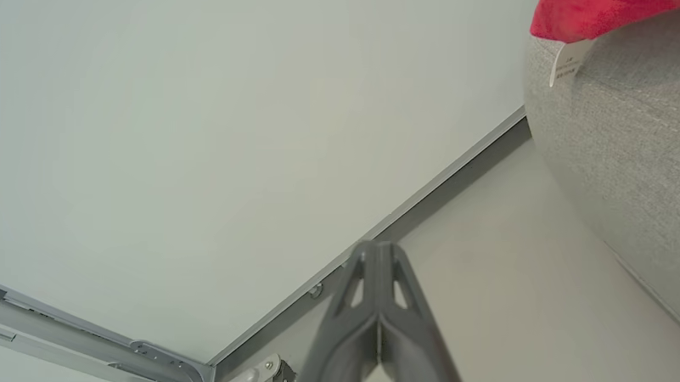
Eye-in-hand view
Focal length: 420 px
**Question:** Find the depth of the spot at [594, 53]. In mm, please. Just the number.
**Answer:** 259

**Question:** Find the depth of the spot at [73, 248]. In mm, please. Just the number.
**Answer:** 706

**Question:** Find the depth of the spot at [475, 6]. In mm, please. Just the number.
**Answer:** 577

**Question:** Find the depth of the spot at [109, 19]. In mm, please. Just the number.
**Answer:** 534

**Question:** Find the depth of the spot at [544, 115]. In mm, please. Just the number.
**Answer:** 323

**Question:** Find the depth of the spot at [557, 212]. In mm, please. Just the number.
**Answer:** 592

